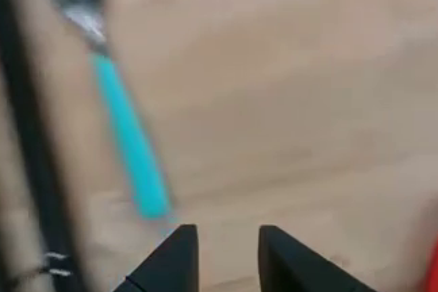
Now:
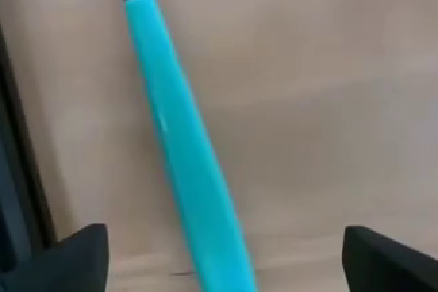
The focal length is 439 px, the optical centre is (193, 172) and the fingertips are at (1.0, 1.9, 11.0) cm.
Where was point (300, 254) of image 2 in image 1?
[195, 186]
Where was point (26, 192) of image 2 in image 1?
[52, 176]
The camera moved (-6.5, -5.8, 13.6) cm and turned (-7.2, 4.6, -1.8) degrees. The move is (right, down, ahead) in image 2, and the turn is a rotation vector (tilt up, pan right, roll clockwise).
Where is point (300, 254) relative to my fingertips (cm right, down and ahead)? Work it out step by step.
Same point in image 1: (195, 186)
Lens distortion: small
With the camera's turn undone = (195, 186) rotated by (7.2, -4.6, 1.8) degrees = (160, 130)
Parallax in x = 160 - 300 = -140 px
Pixels from centre = 160 - 193 = -33 px
Depth = (focal length * move right - pixels from centre * move ahead) / parallax = (439 * (-6.5) - (-33) * 13.6) / (-140) = (-2853.5 - (-448.8)) / (-140) = -2404.7 / (-140) = 17.2 cm
Right of the camera = (x - centre x) * depth / focal length = (300 - 193) * 17.2 / 439 = 4.2 cm
Down from the camera = (y - centre y) * depth / focal length = (254 - 172) * 17.2 / 439 = 3.2 cm
Offset = (right, down, depth) - fingertips = (4.2, 3.2, 17.2) - (1.0, 1.9, 11.0) = (3.2, 1.3, 6.2) cm
Is that point where the fingertips would close? no
